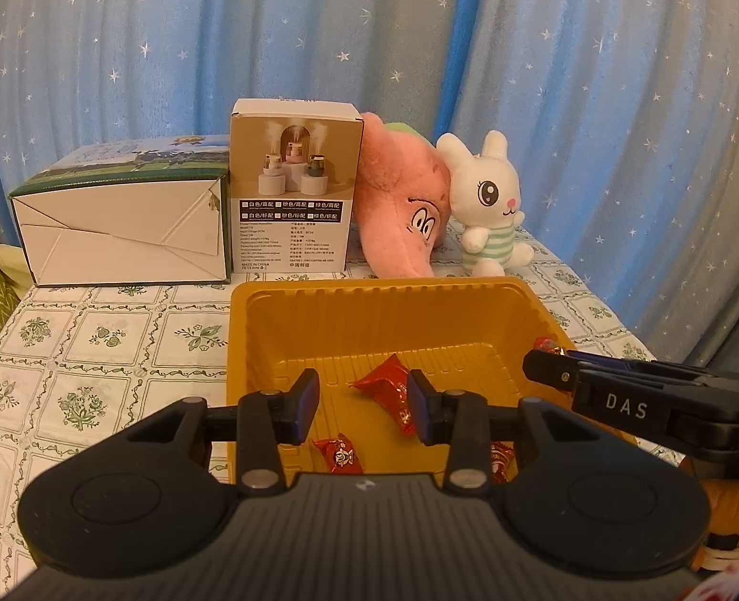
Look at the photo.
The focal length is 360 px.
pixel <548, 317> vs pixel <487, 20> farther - Pixel <487, 20>
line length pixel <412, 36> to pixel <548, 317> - 44.6 centimeters
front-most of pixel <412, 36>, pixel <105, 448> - Pixel <105, 448>
